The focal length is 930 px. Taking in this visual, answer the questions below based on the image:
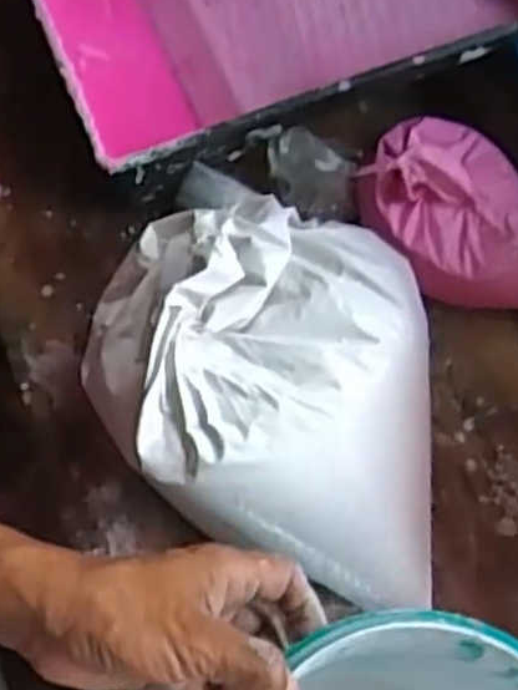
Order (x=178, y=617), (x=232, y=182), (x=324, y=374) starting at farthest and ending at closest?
(x=232, y=182) → (x=324, y=374) → (x=178, y=617)

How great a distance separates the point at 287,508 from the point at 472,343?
207 mm

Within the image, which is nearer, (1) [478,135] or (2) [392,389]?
(2) [392,389]

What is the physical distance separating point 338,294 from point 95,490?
7.66 inches

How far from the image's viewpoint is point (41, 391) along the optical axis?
0.613 m

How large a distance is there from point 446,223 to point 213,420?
9.50 inches

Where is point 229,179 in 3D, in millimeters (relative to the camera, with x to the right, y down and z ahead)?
(-21, -117, 651)

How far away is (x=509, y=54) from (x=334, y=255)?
0.745 ft

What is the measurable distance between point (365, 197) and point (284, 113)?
3.25 inches

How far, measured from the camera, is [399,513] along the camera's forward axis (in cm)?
54.2

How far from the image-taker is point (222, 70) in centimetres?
69.1

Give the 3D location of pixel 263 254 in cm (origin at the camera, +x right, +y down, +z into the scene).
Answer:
(0.2, -5.4, 55.4)

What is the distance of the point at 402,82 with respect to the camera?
2.242 feet

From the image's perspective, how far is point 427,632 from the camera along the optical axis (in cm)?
40.6

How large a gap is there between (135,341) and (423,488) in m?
0.190

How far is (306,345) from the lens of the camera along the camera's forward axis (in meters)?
0.547

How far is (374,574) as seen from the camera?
1.777 ft

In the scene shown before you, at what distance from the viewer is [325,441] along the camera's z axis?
529mm

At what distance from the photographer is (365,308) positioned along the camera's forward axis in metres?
0.564

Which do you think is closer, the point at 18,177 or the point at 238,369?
the point at 238,369

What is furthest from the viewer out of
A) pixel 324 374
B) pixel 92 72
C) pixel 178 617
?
pixel 92 72

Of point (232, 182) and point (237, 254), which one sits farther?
point (232, 182)

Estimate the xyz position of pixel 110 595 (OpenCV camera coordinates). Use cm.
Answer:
(-5.9, 10.0, 36.8)
